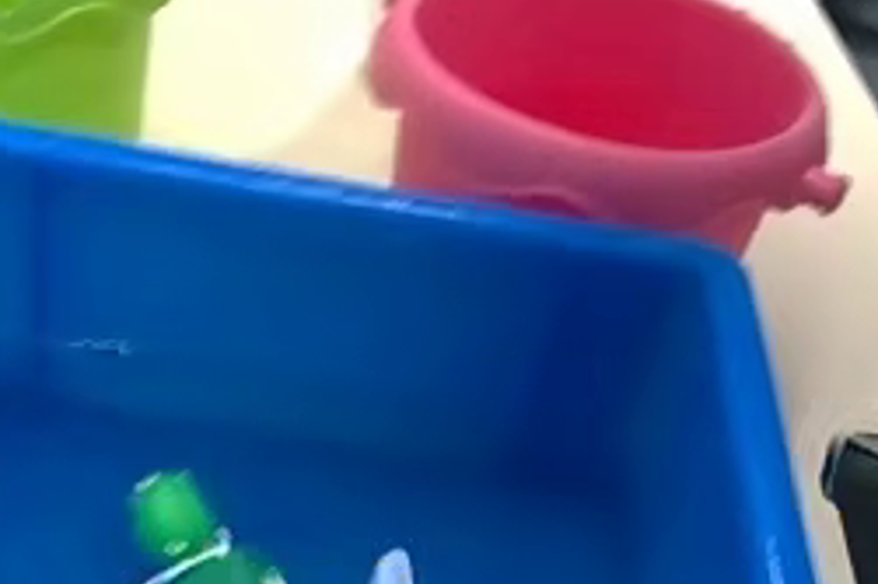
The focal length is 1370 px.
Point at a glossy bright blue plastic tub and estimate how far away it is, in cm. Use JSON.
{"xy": [526, 400], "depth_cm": 30.1}
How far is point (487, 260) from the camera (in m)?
0.282
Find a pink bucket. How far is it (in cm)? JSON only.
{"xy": [540, 47], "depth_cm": 40.2}
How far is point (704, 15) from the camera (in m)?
0.381
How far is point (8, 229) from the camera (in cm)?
28.5
